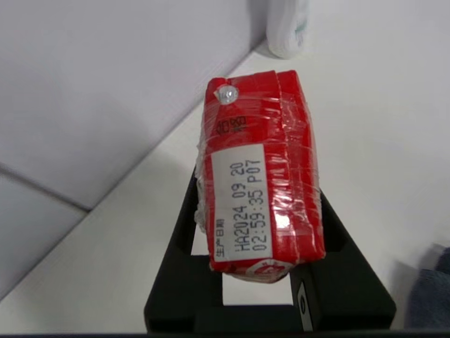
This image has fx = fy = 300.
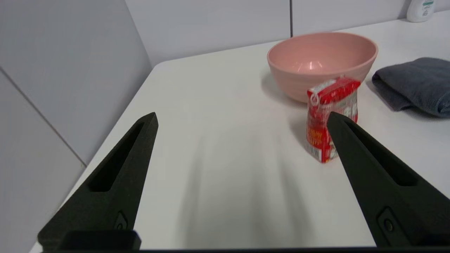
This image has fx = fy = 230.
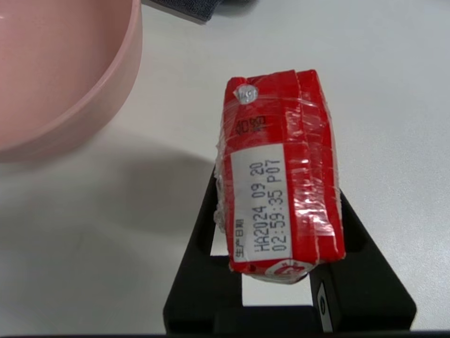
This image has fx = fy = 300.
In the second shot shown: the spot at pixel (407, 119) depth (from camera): 291 mm
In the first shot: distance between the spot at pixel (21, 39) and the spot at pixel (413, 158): 320 mm
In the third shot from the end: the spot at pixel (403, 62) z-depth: 327 mm
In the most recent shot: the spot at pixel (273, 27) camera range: 227 mm
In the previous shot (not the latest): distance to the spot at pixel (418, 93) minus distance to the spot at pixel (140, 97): -223 mm
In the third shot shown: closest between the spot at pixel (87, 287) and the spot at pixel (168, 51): the spot at pixel (87, 287)
